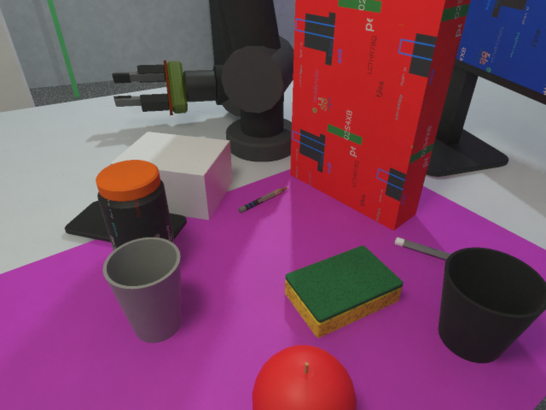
Camera distance of the spot at (139, 202) in cm? Reply in plain English.
Close to 38.5 centimetres.

Could you work out the distance between the cup at pixel (493, 291) and the sponge at pixel (341, 289) in cm? Reply in plain English.
That's roughly 15.0 centimetres.

Give me the range from the camera to the spot at (403, 81). [cm] Reply in plain English.
44.1 centimetres, roughly.

The cup at pixel (493, 291) is how far from the camera in cm? Reply in plain English.
It's about 39.5 centimetres away.

I want to know how far the spot at (182, 366) is from the camera. [cm] Reply in plain English.
Roughly 37.1 centimetres.

Say which is more distant from the camera: the sponge at pixel (341, 289) or the spot at (269, 120). Reply in plain English.
It would be the spot at (269, 120).

What's the depth of the jar at pixel (133, 202) in this frame in cm? Reply in plain English.
The depth is 38.4 centimetres.

How far does the spot at (424, 197) lie from the point of view of this shot in cm? Reply in plain English.
That's 60.4 centimetres.

